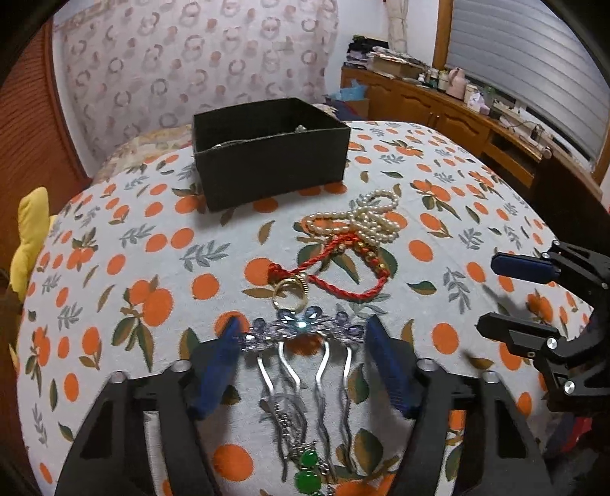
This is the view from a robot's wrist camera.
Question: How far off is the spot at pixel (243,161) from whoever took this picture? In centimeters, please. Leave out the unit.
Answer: 15.9

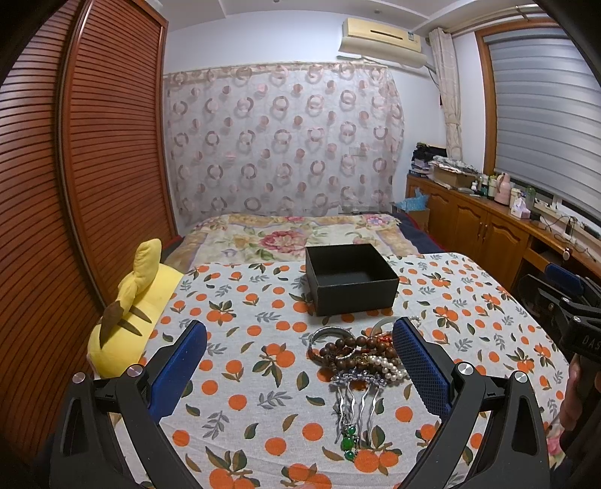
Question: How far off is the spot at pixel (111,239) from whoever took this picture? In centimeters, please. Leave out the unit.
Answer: 65.4

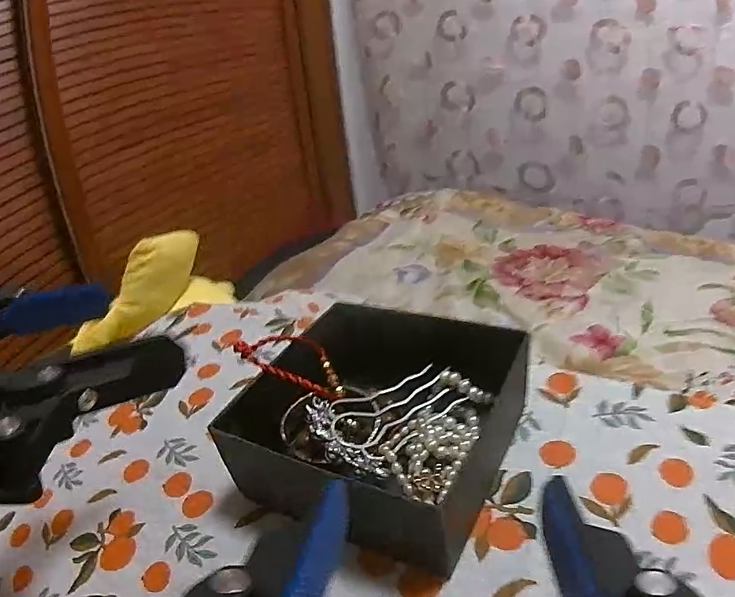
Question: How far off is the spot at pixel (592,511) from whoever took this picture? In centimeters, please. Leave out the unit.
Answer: 20.5

